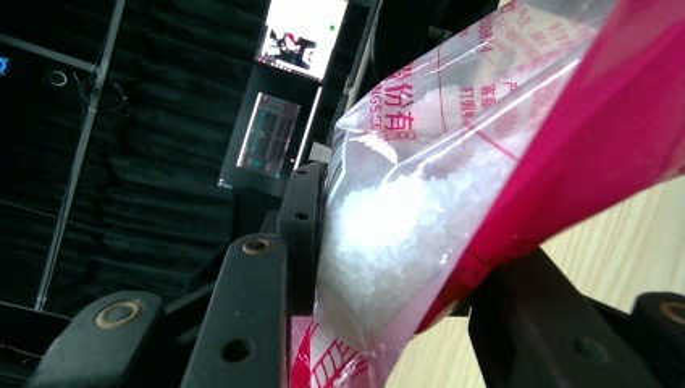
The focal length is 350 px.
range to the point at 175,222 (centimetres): 211
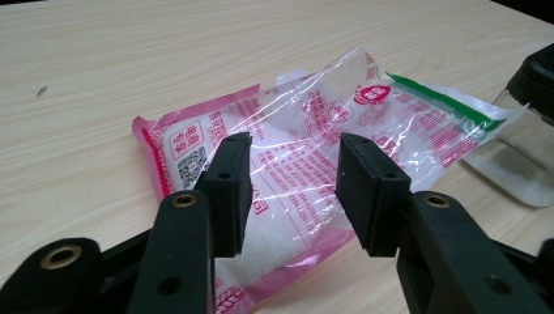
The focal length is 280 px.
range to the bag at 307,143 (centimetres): 19
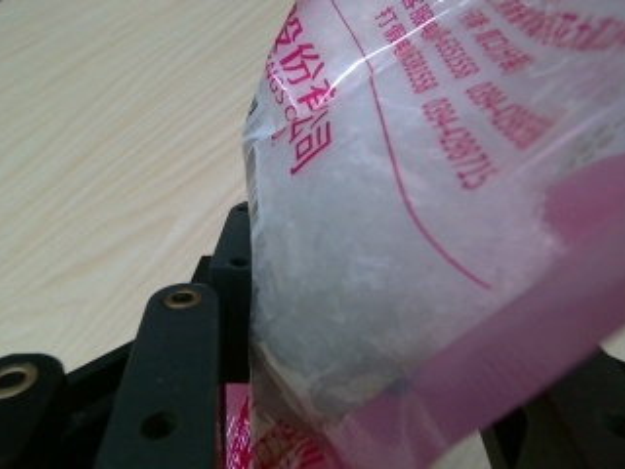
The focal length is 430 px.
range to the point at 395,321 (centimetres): 6
